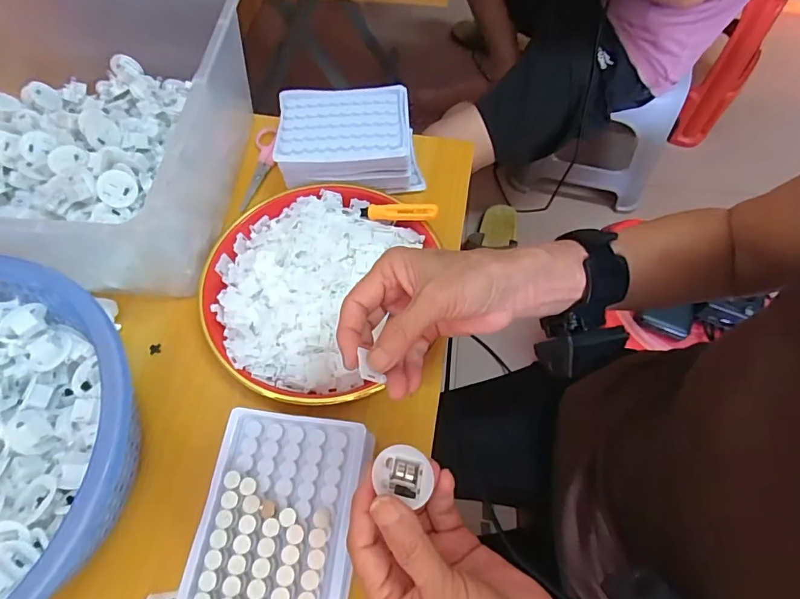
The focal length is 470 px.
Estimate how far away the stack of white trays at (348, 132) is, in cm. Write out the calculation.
Opposite edges: (272, 148), (414, 148)
Physical span across the line of sight ≈ 15.0 cm
Span in pixels = 414 − 272 = 142 px
Depth = focal length × physical span ÷ span in pixels = 470 × 15.0 ÷ 142 = 49.6 cm
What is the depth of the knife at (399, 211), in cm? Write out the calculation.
Opposite edges: (360, 212), (438, 212)
Physical span across the line of sight ≈ 7.5 cm
Span in pixels = 438 − 360 = 78 px
Depth = focal length × physical span ÷ span in pixels = 470 × 7.5 ÷ 78 = 45.2 cm
